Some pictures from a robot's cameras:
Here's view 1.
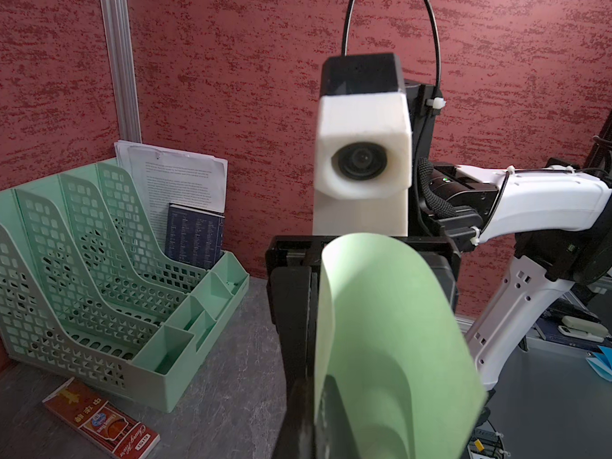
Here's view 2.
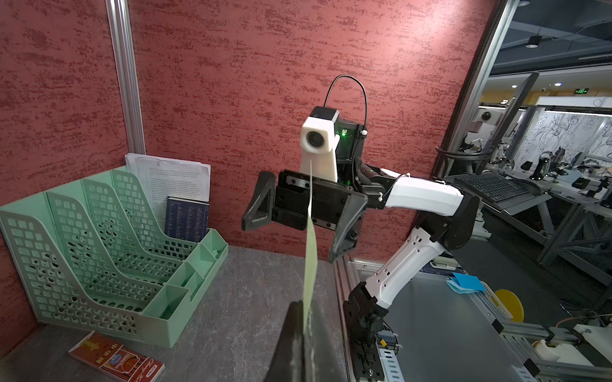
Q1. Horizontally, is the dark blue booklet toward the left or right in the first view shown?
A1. left

